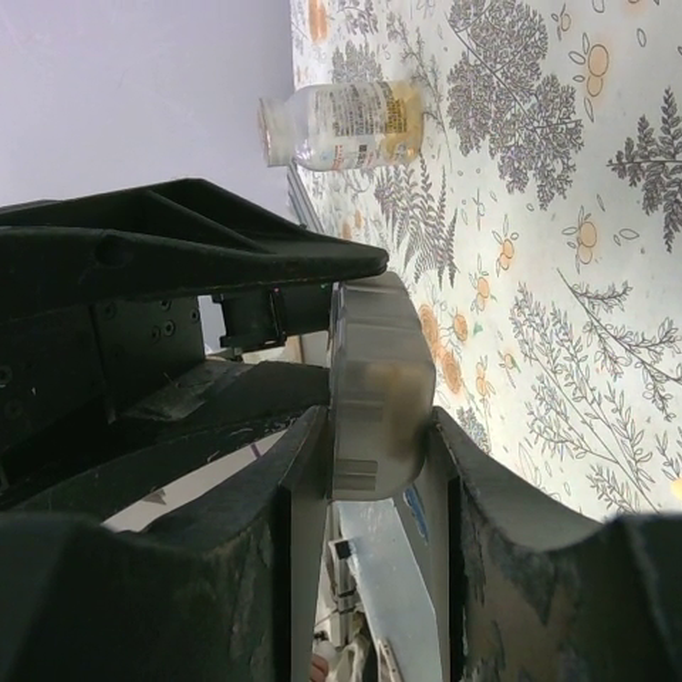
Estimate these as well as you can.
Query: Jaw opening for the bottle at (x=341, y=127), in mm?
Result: 49 mm
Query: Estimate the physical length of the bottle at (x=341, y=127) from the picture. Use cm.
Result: 9.7 cm
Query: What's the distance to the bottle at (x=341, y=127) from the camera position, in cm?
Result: 32.6 cm
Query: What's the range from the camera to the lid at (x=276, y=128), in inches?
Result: 12.5 in
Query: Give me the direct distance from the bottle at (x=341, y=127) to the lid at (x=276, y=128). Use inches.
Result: 1.5 in
